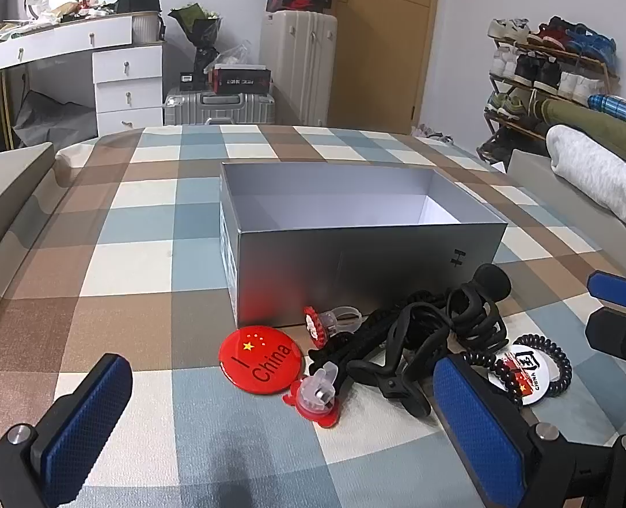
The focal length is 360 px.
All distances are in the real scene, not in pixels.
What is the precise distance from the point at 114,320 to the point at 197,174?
0.762 feet

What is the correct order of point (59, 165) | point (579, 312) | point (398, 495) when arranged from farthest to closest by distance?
point (59, 165) → point (579, 312) → point (398, 495)

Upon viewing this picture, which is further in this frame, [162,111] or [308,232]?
[162,111]

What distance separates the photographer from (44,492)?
0.142ft

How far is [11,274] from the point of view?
0.620ft

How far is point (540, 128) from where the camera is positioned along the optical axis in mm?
1352

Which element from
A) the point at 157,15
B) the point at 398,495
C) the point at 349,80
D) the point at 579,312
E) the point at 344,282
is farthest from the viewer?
the point at 349,80

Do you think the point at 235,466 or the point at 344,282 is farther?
the point at 344,282

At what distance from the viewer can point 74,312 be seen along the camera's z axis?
180 millimetres

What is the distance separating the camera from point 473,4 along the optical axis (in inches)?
65.36

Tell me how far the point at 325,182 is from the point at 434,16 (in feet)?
8.33

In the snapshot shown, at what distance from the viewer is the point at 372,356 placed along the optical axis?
7.58 inches

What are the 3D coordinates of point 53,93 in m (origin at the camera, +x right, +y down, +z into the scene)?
(-1.513, -0.972, 1.523)

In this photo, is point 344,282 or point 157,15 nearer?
point 344,282

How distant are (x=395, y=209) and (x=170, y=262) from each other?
18.9 centimetres

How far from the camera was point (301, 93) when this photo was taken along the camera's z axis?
5.306 ft

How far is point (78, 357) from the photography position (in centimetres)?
15.5

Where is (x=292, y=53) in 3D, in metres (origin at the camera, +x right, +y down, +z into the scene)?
(-0.080, -0.948, 1.486)

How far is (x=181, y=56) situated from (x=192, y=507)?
6.974 ft

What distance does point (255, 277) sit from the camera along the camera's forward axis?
0.577 feet

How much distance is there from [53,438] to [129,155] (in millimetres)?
432

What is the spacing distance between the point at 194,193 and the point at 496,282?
0.28 metres

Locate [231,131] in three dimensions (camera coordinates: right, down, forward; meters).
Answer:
(-0.129, -0.200, 0.540)
